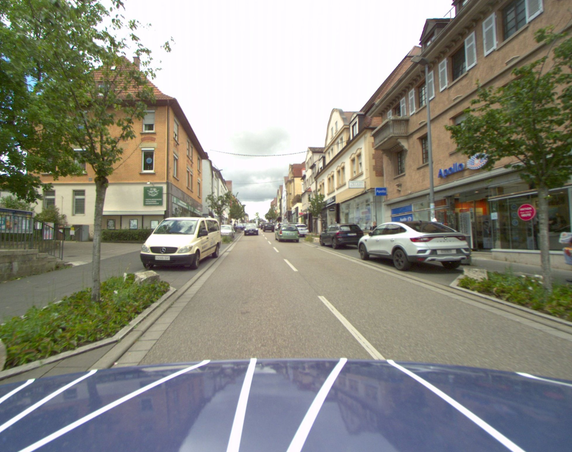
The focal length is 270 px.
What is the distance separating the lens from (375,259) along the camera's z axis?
10341 mm

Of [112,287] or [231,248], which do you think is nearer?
[112,287]

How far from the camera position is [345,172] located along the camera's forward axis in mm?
27224

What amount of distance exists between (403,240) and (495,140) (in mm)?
3449

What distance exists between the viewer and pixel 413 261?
8.33 m

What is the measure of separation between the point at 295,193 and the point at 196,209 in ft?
116

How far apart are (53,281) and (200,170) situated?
27.0m

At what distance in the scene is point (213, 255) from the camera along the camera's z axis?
1152 cm

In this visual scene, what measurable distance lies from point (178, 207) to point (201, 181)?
7308mm

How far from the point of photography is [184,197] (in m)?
23.9

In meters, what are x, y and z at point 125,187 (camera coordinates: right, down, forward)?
(-12.43, -2.97, 19.18)

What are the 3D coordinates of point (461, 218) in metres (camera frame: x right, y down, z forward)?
(8.01, -0.33, 13.52)

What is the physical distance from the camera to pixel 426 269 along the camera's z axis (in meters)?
9.85

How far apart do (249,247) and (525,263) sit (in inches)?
526

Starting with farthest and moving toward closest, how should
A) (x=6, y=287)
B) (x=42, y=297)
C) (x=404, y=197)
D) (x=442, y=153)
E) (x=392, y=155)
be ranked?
(x=392, y=155)
(x=404, y=197)
(x=442, y=153)
(x=6, y=287)
(x=42, y=297)

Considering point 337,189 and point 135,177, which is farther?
point 337,189

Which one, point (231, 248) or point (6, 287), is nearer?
point (6, 287)

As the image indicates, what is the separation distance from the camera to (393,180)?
60.2 ft

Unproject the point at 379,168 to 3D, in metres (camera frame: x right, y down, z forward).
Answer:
(7.12, -4.51, 21.90)

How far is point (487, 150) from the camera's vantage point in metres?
6.37

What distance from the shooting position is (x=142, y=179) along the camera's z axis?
63.6ft

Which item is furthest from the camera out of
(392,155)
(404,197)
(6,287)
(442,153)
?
(392,155)

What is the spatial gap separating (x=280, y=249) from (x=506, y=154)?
40.1ft
